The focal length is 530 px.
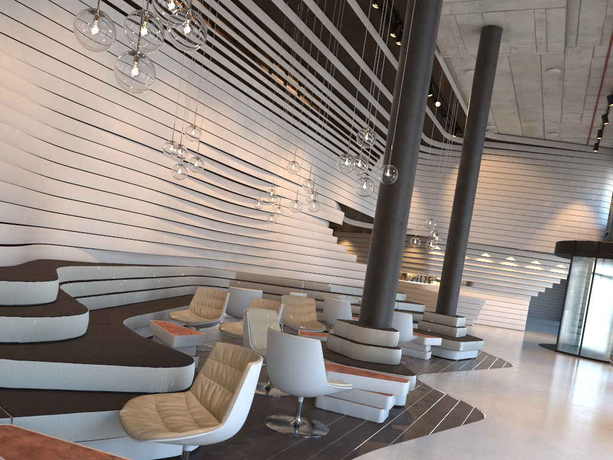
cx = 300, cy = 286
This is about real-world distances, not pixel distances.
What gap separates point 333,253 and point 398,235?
19.6ft

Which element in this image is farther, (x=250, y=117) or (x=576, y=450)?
(x=250, y=117)

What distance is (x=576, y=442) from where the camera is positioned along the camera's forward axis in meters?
4.96

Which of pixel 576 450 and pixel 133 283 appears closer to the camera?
pixel 576 450

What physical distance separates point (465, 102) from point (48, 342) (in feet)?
44.0

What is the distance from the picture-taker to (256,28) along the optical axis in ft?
29.6

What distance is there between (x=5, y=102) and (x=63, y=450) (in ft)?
13.5

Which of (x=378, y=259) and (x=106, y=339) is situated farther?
(x=378, y=259)

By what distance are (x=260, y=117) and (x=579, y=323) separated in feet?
29.3

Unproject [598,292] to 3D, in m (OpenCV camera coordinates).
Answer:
(6.97, 0.13, 12.33)

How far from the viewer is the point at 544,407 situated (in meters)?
6.32

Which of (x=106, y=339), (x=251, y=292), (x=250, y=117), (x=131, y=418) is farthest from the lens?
(x=250, y=117)

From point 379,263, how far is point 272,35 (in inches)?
229

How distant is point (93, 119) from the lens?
20.3 ft

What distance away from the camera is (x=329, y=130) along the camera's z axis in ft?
39.6

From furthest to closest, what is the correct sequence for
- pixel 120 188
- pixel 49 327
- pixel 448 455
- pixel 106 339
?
pixel 120 188 → pixel 448 455 → pixel 106 339 → pixel 49 327

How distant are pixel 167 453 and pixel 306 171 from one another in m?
8.89

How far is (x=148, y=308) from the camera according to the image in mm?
7088

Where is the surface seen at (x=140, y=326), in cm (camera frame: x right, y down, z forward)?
(-197, 49, 653)

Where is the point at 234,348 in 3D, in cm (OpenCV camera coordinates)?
(-39, 37, 315)

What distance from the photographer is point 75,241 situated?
6.23 m

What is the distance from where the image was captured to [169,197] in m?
7.77

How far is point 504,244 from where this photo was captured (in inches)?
671
